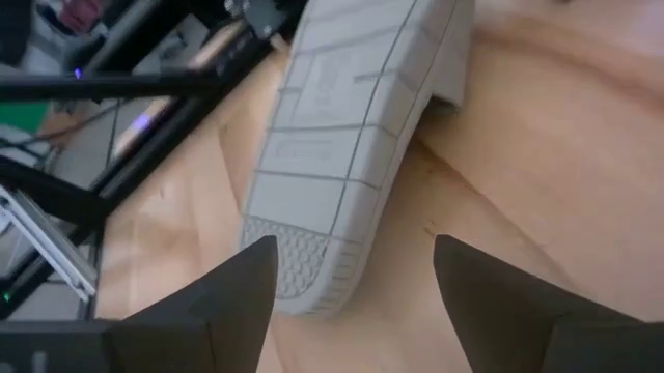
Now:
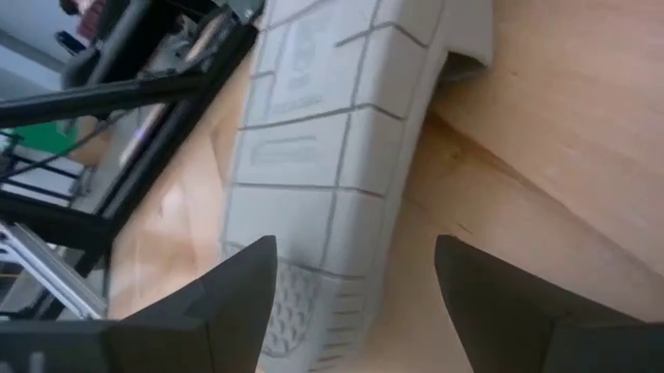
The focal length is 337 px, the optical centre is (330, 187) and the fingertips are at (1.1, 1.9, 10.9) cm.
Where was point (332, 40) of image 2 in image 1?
[352, 74]
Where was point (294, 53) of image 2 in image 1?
[319, 78]
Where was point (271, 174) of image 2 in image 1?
[293, 166]
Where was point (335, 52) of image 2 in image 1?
[353, 84]
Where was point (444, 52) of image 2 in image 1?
[429, 95]
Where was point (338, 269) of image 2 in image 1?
[343, 236]
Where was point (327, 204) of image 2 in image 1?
[339, 190]
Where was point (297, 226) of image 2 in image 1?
[313, 205]
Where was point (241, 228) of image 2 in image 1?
[263, 205]
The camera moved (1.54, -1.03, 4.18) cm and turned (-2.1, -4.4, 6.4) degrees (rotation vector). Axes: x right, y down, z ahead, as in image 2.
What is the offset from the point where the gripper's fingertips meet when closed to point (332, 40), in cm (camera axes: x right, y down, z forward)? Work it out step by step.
Same point in image 1: (352, 74)
Lens distortion: small
With the camera's turn undone = (352, 74) rotated by (2.1, 4.4, -6.4) degrees = (365, 56)
Disparity in x = 365 − 332 = 33 px
Pixels from centre = 365 − 330 = 35 px
Depth = (focal length × move right − pixels from centre × move ahead) / disparity = (337 × 1.54 − 35 × 4.18) / 33 = (518.98 − 146.3) / 33 = 372.68 / 33 = 11.3 cm
Right of the camera = (x − centre x) × depth / focal length = (332 − 330) × 11.3 / 337 = 0.1 cm
Down from the camera = (y − centre y) × depth / focal length = (40 − 187) × 11.3 / 337 = -4.9 cm
From the fingertips = (right, down, depth) − fingertips = (0.1, -4.9, 11.3) − (1.1, 1.9, 10.9) = (-1.0, -6.8, 0.4) cm
Is that point where the fingertips would close? no
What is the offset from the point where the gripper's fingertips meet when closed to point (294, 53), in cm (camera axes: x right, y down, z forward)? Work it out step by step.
Same point in image 1: (319, 78)
Lens distortion: small
With the camera's turn undone = (319, 78) rotated by (2.1, 4.4, -6.4) degrees = (332, 65)
Disparity in x = 332 − 294 = 38 px
Pixels from centre = 332 − 330 = 2 px
Depth = (focal length × move right − pixels from centre × move ahead) / disparity = (337 × 1.54 − 2 × 4.18) / 38 = (518.98 − 8.36) / 38 = 510.62 / 38 = 13.4 cm
Right of the camera = (x − centre x) × depth / focal length = (294 − 330) × 13.4 / 337 = -1.4 cm
Down from the camera = (y − centre y) × depth / focal length = (53 − 187) × 13.4 / 337 = -5.3 cm
From the fingertips = (right, down, depth) − fingertips = (-1.4, -5.3, 13.4) − (1.1, 1.9, 10.9) = (-2.5, -7.2, 2.5) cm
Is that point where the fingertips would close? no
